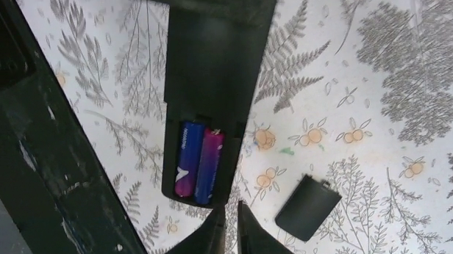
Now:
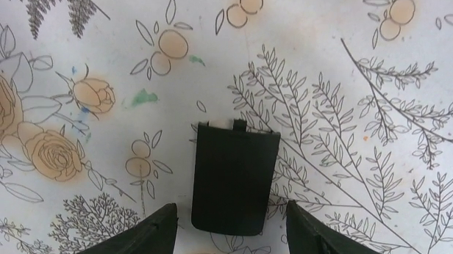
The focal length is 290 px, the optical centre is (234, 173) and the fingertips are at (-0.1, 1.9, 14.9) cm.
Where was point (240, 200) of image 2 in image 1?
[307, 219]
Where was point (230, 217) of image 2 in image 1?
[296, 225]
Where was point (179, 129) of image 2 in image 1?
[295, 172]
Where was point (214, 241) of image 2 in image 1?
[279, 234]
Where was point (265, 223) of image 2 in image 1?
[311, 237]
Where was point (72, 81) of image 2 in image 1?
[258, 128]
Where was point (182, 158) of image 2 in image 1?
[288, 186]
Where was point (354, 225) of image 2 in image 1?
out of view
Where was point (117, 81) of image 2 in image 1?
[279, 138]
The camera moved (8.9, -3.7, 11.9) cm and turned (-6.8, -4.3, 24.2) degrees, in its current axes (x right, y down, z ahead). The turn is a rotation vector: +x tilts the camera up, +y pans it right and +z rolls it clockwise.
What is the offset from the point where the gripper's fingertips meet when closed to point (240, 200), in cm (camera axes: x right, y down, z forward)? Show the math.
In image 1: (307, 219)
Lens distortion: small
With the camera's turn undone = (307, 219) rotated by (6.8, 4.3, -24.2) degrees = (335, 147)
Disparity in x = 335 − 240 = 95 px
Pixels from centre = 335 − 234 = 101 px
Depth = (focal length × move right − pixels from centre × move ahead) ÷ disparity = (290 × 8.9 − 101 × 11.9) ÷ 95 = (2581 − 1201.9) ÷ 95 = 1379.1 ÷ 95 = 14.5 cm
Right of the camera = (x − centre x) × depth ÷ focal length = (240 − 234) × 14.5 ÷ 290 = 0.3 cm
Down from the camera = (y − centre y) × depth ÷ focal length = (200 − 173) × 14.5 ÷ 290 = 1.4 cm
Offset = (right, down, depth) − fingertips = (0.3, 1.4, 14.5) − (-0.1, 1.9, 14.9) = (0.4, -0.5, -0.4) cm
Between the fingers? yes
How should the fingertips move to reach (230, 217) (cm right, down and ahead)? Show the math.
In image 1: (296, 225)
Lens distortion: small
With the camera's turn undone = (296, 225) rotated by (6.8, 4.3, -24.2) degrees = (327, 157)
Disparity in x = 327 − 230 = 97 px
Pixels from centre = 327 − 234 = 93 px
Depth = (focal length × move right − pixels from centre × move ahead) ÷ disparity = (290 × 8.9 − 93 × 11.9) ÷ 97 = (2581 − 1106.7) ÷ 97 = 1474.3 ÷ 97 = 15.2 cm
Right of the camera = (x − centre x) × depth ÷ focal length = (230 − 234) × 15.2 ÷ 290 = -0.2 cm
Down from the camera = (y − centre y) × depth ÷ focal length = (217 − 173) × 15.2 ÷ 290 = 2.3 cm
Offset = (right, down, depth) − fingertips = (-0.2, 2.3, 15.2) − (-0.1, 1.9, 14.9) = (-0.1, 0.4, 0.3) cm
Between the fingers? yes
